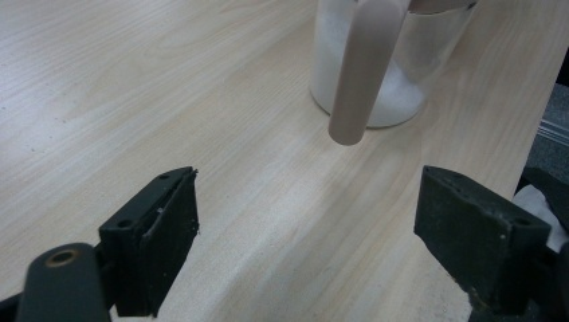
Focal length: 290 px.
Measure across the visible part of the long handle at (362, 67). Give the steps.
Actual size: about 1.7 cm
Opposite edges: (344, 61), (383, 74)
Size in pixels = sqrt((383 - 344)^2 + (74 - 61)^2) = 41 px
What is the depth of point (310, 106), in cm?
19.9
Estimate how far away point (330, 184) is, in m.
0.164
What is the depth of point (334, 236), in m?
0.146
